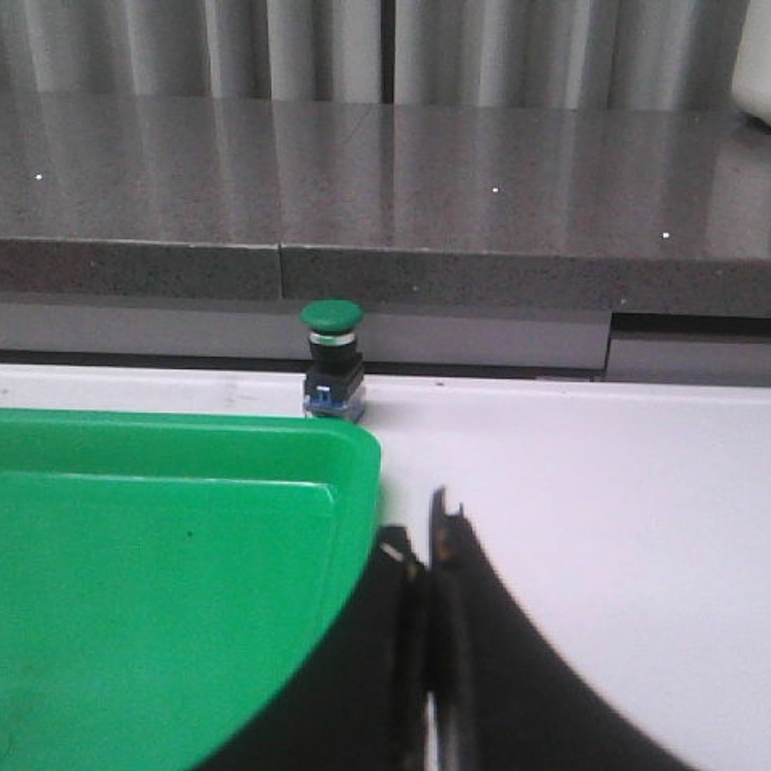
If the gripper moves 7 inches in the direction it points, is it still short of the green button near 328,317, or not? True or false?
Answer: true
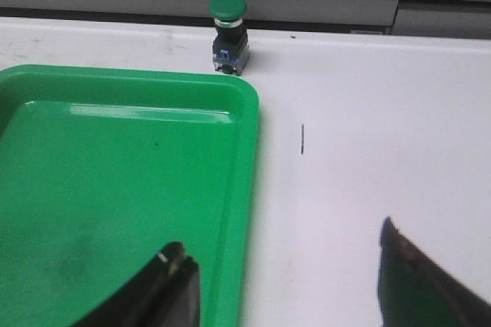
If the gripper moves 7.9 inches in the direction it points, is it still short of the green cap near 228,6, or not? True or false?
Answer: true
